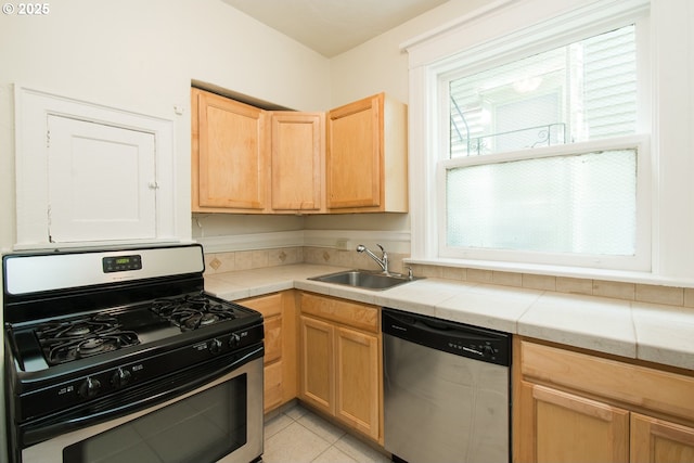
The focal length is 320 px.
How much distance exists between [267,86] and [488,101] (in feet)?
4.93

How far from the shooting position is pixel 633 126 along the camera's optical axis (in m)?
1.51

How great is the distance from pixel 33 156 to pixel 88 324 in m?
0.76

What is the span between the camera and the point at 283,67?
238 cm

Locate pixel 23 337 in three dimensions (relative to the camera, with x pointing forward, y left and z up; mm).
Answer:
(1133, 1162, -381)

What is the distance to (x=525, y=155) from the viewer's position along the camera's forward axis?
1.78 m

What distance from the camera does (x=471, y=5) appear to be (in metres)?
1.88

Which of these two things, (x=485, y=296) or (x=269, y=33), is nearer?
(x=485, y=296)

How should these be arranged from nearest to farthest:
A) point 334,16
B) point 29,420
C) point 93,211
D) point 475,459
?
point 29,420, point 475,459, point 93,211, point 334,16

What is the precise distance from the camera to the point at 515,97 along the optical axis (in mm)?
1861

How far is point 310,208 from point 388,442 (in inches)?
58.6

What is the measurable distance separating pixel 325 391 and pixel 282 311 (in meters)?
0.53

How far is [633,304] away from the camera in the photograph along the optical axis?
1.38m

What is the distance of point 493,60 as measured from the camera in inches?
75.4

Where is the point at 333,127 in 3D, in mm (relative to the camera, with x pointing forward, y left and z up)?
(2244, 96, 740)

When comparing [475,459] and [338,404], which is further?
[338,404]

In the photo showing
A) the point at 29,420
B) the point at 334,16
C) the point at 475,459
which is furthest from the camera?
the point at 334,16

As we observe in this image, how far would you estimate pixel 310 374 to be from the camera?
195cm

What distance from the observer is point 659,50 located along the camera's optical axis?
1.37 metres

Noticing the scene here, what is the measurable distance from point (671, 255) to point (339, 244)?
1.89 m

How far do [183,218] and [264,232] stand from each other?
2.53ft

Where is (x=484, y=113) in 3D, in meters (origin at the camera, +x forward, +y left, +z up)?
(1.98, -0.86, 0.74)

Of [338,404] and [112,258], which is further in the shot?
[338,404]
